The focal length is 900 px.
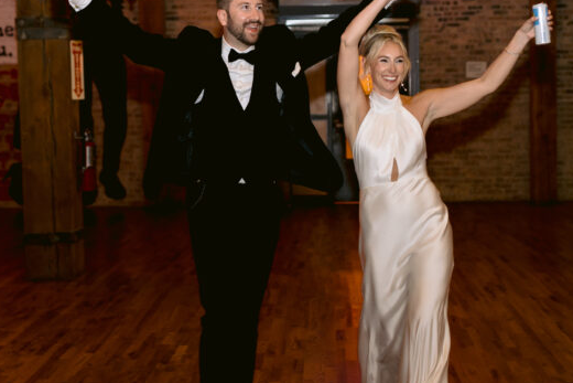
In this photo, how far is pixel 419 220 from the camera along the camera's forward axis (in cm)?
322

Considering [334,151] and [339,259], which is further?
[334,151]

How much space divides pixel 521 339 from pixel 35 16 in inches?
156

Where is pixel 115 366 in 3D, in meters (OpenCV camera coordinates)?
(-0.85, 0.86, 4.51)

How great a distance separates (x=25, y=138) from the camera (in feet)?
21.2

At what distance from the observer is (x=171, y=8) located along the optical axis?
1076cm

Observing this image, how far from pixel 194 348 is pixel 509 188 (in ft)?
22.3

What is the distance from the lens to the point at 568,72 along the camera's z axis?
1064 centimetres

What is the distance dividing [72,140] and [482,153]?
5.75m

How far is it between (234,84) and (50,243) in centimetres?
378

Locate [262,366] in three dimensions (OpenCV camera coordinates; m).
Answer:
(-0.12, 0.86, 4.48)

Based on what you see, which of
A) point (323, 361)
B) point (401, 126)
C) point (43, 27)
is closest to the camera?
point (401, 126)

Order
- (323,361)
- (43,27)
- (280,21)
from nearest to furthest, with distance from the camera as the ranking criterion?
(323,361)
(43,27)
(280,21)

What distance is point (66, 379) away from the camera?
4323 millimetres

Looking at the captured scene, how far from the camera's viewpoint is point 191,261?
7345mm

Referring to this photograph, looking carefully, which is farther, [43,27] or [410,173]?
[43,27]

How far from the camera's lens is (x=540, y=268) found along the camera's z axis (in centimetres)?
678

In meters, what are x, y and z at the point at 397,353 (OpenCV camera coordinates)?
(0.42, 0.61, 3.39)

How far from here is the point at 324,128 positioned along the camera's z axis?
10867 millimetres

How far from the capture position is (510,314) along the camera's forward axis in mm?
5418

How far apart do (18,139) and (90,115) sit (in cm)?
99

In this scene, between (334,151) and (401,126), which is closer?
(401,126)

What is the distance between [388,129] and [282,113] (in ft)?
1.28
